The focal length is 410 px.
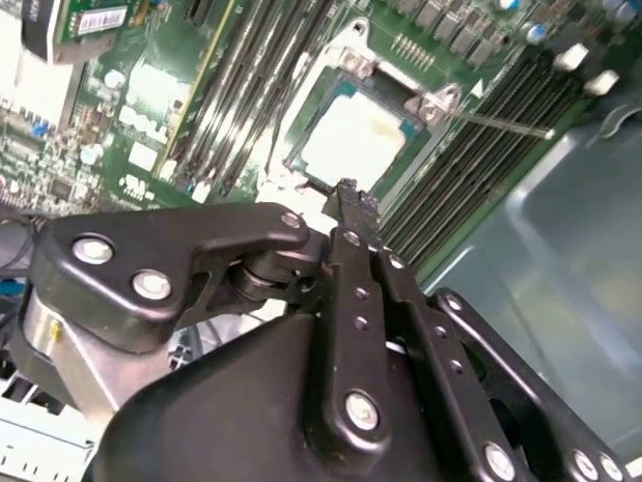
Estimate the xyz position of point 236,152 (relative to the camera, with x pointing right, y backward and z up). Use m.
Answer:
(-0.045, -0.221, 0.048)

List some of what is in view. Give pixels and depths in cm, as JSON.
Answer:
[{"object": "cpu", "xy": [354, 135], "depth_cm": 20.9}]

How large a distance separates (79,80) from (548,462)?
242 millimetres

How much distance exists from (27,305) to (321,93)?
0.17m

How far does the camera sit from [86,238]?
0.232 feet

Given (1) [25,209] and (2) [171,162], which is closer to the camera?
(2) [171,162]

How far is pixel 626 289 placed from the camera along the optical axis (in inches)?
5.96

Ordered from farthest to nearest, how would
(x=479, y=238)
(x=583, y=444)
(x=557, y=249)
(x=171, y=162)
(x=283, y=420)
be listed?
1. (x=479, y=238)
2. (x=171, y=162)
3. (x=557, y=249)
4. (x=583, y=444)
5. (x=283, y=420)

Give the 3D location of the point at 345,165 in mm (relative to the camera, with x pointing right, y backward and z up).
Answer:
(13, -218, 40)

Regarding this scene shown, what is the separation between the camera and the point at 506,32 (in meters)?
0.19

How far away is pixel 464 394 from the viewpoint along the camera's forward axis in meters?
0.08

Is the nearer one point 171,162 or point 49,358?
point 49,358

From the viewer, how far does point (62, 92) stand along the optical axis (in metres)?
0.20

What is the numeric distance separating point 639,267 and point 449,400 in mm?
123

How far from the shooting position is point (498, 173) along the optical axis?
22.5cm

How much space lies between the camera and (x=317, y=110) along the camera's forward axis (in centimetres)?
20.7

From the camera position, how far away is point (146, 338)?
6.7 centimetres

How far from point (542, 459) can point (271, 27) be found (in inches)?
7.51
